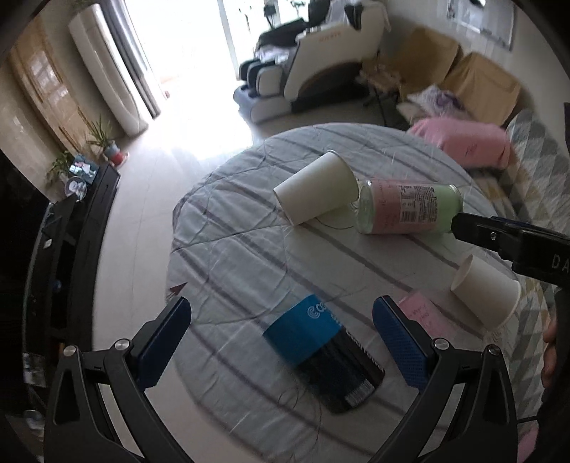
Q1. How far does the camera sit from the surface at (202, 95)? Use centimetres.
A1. Approximately 198.2 cm.

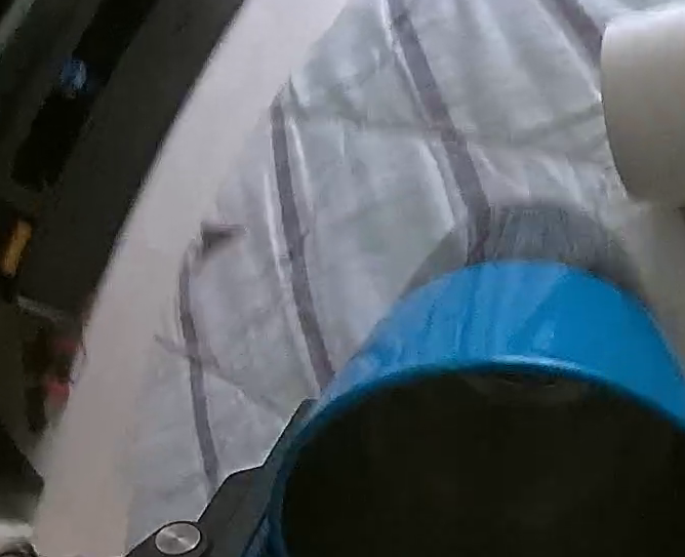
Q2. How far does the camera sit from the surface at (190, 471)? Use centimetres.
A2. Approximately 23.3 cm.

